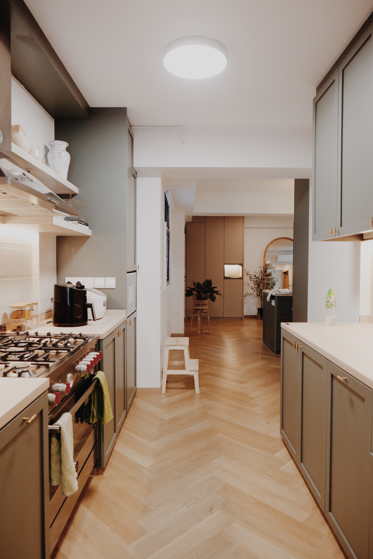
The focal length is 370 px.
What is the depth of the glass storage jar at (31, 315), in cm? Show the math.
Edges: (26, 301), (32, 326)
True span: about 18.7 cm
Apparent span = sqrt((32 - 26)^2 + (326 - 301)^2) = 26 px
Distance = focal length * true span / apparent span = 370 * 18.7 / 26 = 266.1 cm
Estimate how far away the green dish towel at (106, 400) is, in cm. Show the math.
Edges: (96, 372), (106, 423)
True span: about 29.8 cm
Apparent span = sqrt((106 - 96)^2 + (423 - 372)^2) = 52 px
Distance = focal length * true span / apparent span = 370 * 29.8 / 52 = 212.0 cm
